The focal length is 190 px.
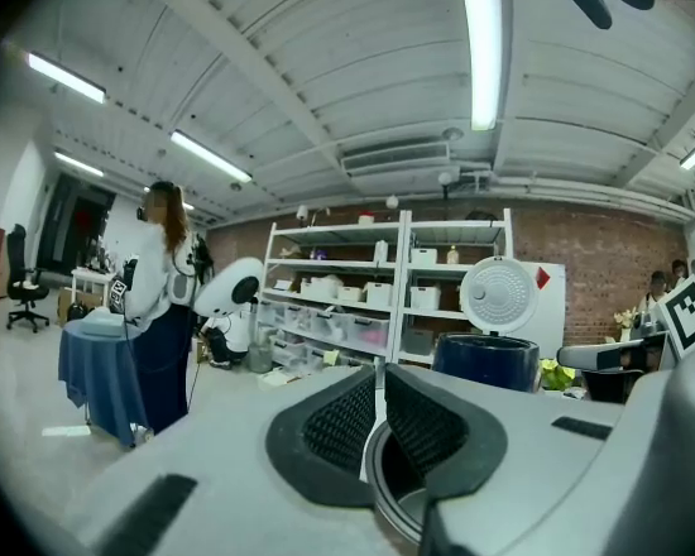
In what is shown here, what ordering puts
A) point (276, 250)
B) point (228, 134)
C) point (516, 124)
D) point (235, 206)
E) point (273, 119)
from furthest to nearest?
point (235, 206) > point (276, 250) > point (228, 134) > point (273, 119) > point (516, 124)

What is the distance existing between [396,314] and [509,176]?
230.3 centimetres

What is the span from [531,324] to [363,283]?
1.934 meters

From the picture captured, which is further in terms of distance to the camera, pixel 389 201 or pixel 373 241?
pixel 373 241

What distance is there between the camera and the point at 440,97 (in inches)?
45.57

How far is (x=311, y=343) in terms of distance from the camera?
2.138 m

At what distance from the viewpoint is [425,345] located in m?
1.561

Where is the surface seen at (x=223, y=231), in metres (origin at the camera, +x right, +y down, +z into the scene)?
(-3.369, -1.197, 4.705)

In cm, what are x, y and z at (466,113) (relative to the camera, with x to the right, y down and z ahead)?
(106.4, -155.5, 121.2)

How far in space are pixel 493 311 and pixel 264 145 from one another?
9.787 ft

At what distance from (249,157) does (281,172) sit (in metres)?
0.543

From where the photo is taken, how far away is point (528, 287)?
451 millimetres

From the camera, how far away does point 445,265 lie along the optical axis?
153.9cm

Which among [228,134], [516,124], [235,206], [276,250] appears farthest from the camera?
[235,206]

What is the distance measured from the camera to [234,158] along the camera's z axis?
246.6 centimetres

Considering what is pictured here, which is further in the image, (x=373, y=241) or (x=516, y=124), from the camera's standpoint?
(x=373, y=241)

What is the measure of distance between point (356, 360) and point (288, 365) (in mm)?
881

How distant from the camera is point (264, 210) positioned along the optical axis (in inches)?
153.70

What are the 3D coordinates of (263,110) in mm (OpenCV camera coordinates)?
(-963, -1766, 1590)

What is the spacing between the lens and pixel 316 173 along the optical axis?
2756mm

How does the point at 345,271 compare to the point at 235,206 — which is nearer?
the point at 345,271

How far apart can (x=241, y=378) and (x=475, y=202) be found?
3496 mm

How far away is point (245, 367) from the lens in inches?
86.46
